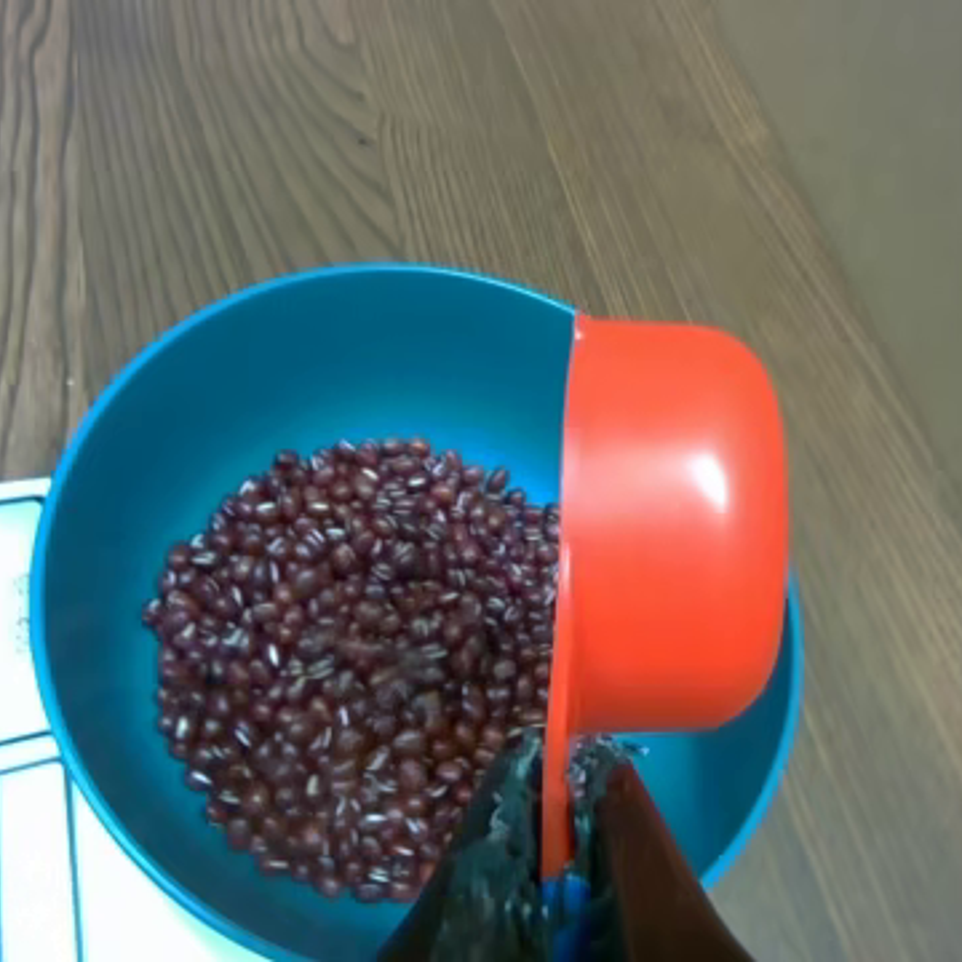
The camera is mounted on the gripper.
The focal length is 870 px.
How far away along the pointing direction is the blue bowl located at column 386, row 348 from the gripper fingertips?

0.163 meters.

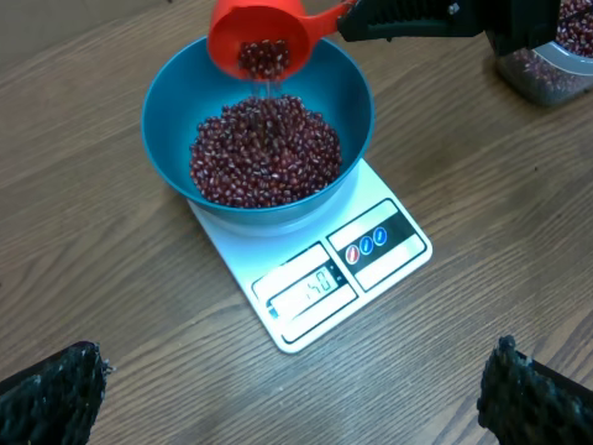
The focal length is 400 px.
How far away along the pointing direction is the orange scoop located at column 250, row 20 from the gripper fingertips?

0.192 meters.

